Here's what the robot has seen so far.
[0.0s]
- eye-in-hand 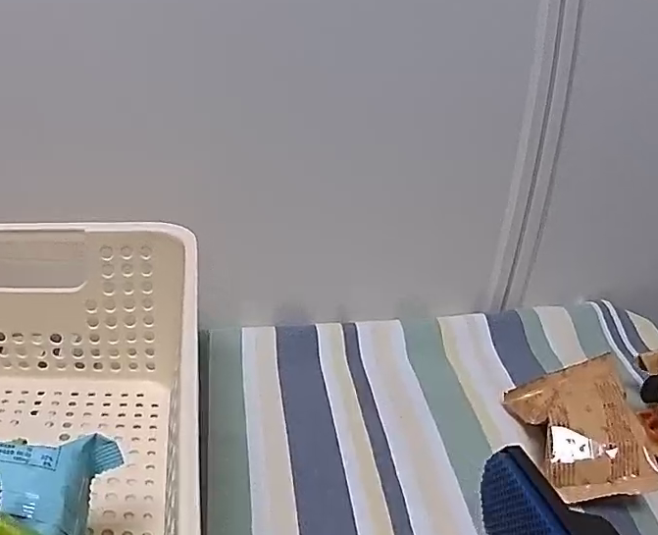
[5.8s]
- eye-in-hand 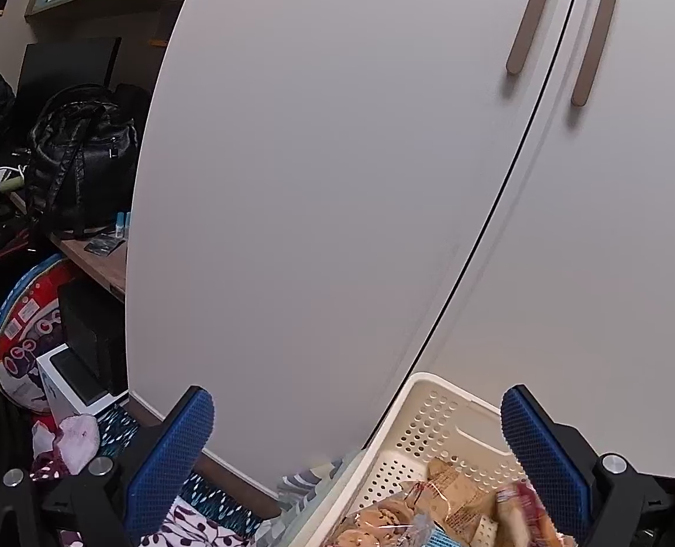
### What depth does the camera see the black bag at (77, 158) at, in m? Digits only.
0.609

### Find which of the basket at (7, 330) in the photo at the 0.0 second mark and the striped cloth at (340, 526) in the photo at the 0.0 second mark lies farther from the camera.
basket

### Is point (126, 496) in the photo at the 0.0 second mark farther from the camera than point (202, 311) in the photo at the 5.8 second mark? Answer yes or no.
no

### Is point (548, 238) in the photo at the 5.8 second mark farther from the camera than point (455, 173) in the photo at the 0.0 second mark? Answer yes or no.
no

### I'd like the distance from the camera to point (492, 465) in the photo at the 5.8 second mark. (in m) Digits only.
0.314

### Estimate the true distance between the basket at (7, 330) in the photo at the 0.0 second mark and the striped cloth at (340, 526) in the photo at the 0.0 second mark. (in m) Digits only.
0.231

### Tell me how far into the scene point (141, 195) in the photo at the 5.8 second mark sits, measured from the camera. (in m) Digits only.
0.478

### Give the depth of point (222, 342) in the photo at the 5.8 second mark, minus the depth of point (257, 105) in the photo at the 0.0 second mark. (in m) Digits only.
0.116

